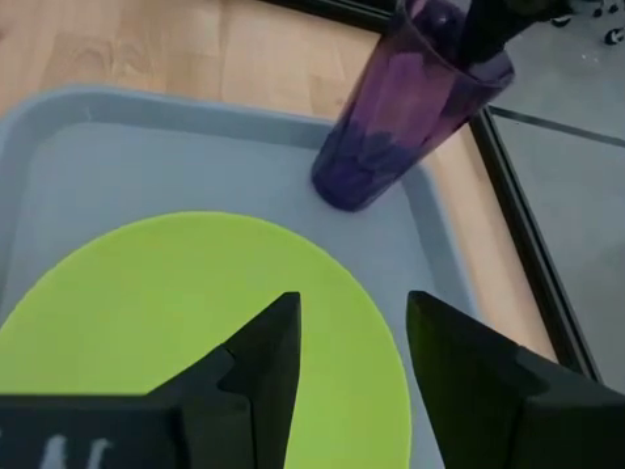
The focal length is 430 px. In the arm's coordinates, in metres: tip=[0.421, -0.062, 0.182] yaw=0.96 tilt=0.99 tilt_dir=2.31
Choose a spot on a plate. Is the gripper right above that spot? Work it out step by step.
Plate: pixel (152, 312)
Where the gripper would land: (229, 429)
Offset right in the picture ≈ -0.058 m
Offset up in the picture ≈ 0.063 m
Picture right, in the arm's axes = (cos(yaw), sin(yaw)) = (cos(0.96), sin(0.96)) = (0.574, 0.819)
Picture up, in the arm's axes = (-sin(yaw), cos(yaw)) = (-0.819, 0.574)
Move = offset right × picture right + offset up × picture up = -0.058 × (0.574, 0.819) + 0.063 × (-0.819, 0.574) = (-0.085, -0.011) m
New position = tip + move = (0.421, -0.062) + (-0.085, -0.011) = (0.336, -0.073) m
Distance to move = √((-0.085)² + (-0.011)²) = 0.086 m
Lined up (within 0.02 m)? 0.086 ≥ 0.02, so no
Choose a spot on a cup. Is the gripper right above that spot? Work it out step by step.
Cup: pixel (402, 115)
Where the gripper would land: (229, 429)
Offset right in the picture ≈ 0.072 m
Offset up in the picture ≈ 0.173 m
Picture right, in the arm's axes = (cos(yaw), sin(yaw)) = (cos(0.96), sin(0.96)) = (0.574, 0.819)
Picture up, in the arm's axes = (-sin(yaw), cos(yaw)) = (-0.819, 0.574)
Move = offset right × picture right + offset up × picture up = 0.072 × (0.574, 0.819) + 0.173 × (-0.819, 0.574) = (-0.100, 0.158) m
New position = tip + move = (0.421, -0.062) + (-0.100, 0.158) = (0.321, 0.096) m
Distance to move = √((-0.100)² + 0.158²) = 0.187 m
Lined up (within 0.02 m)? 0.187 ≥ 0.02, so no
